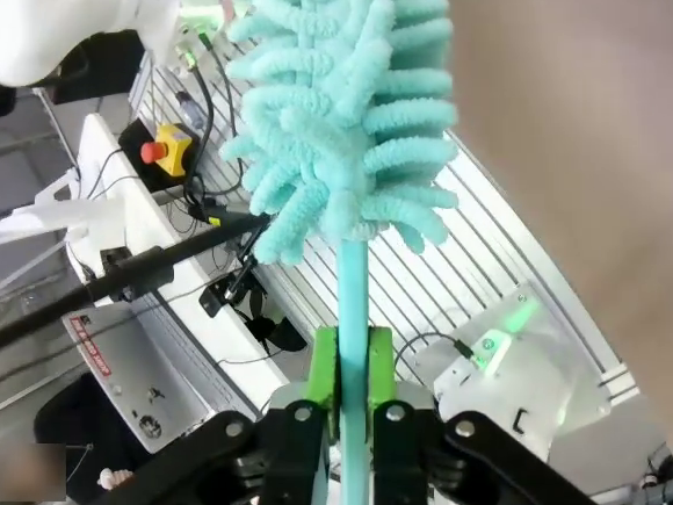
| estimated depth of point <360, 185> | 4 inches |
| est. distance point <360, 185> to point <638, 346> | 14 inches |
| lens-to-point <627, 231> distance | 12 inches |
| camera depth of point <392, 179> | 4 inches |
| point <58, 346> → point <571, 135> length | 111 inches |
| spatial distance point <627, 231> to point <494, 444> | 12 inches |
